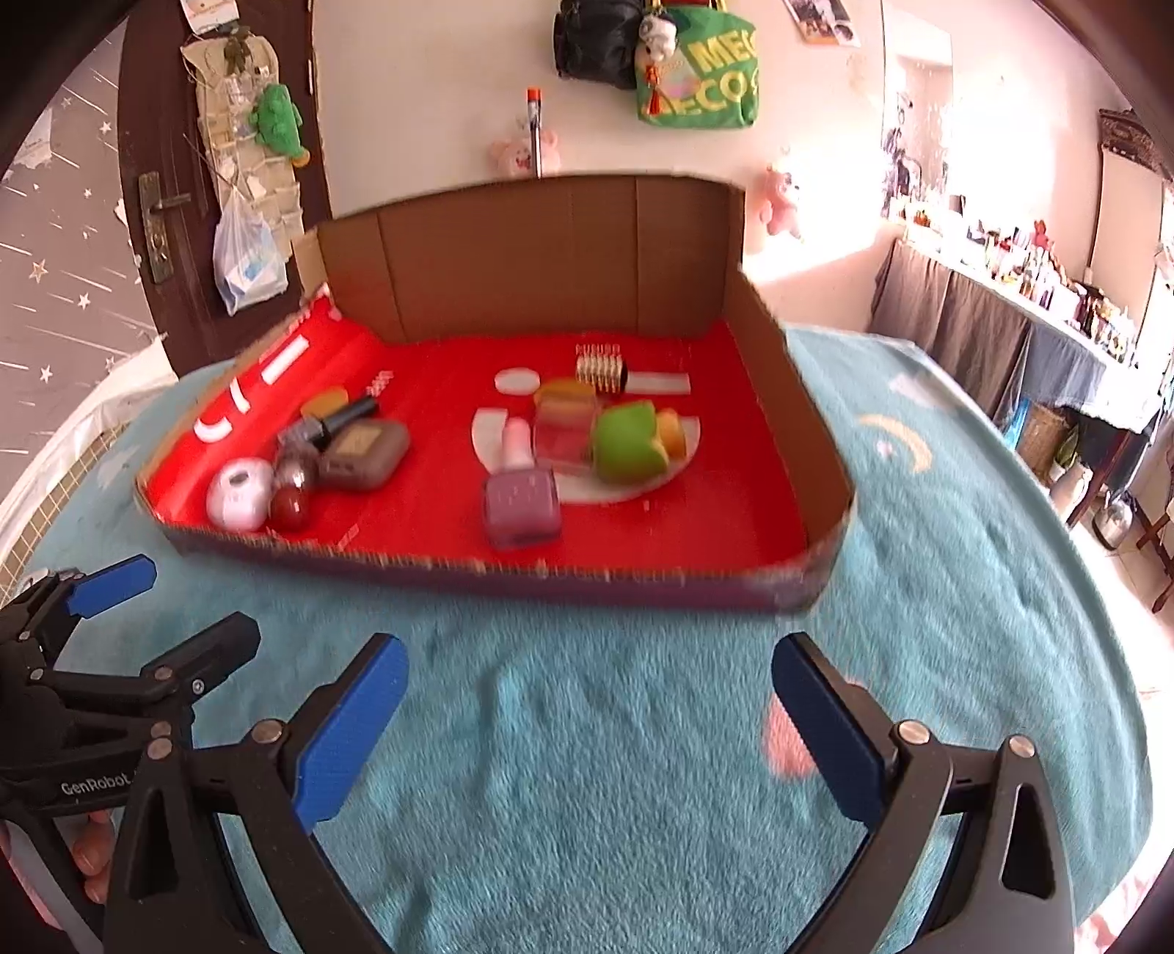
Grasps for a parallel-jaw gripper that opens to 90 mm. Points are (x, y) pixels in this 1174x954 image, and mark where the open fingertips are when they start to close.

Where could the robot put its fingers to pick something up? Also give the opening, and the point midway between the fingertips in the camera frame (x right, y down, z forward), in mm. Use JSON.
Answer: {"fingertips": [[613, 501], [619, 401]], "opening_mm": 86, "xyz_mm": [15, -35, 236]}

